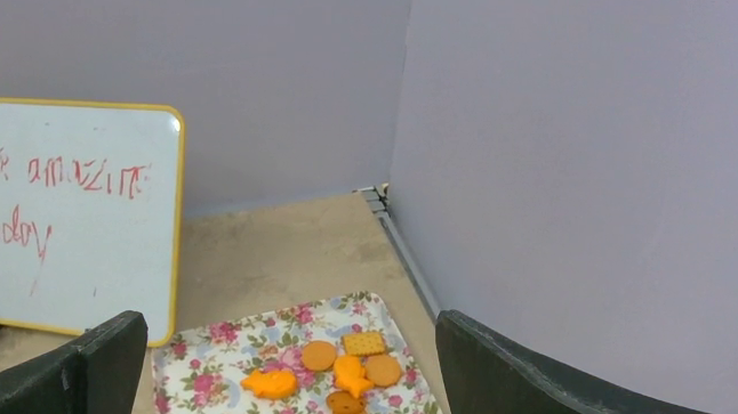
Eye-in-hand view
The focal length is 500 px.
The axial distance from the jaws to the cookies @ (383,371) is 181mm.
Taken left-right from the claw, the cookies @ (383,371) is located 102mm to the right.
